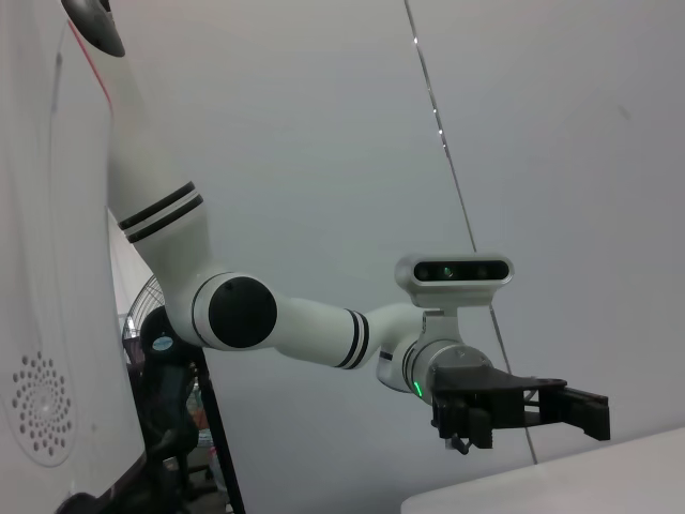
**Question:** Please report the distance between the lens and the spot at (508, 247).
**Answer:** 85.8cm.

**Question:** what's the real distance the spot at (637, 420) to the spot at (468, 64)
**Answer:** roughly 51.6cm

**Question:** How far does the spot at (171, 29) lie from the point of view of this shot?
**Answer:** 85.1cm, roughly.

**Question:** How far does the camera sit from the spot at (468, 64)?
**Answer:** I'd estimate 85.6cm.

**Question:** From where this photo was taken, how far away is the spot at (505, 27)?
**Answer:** Roughly 85.4cm from the viewpoint.

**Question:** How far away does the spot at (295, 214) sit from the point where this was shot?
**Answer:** The camera is 85.4cm from the spot at (295, 214).

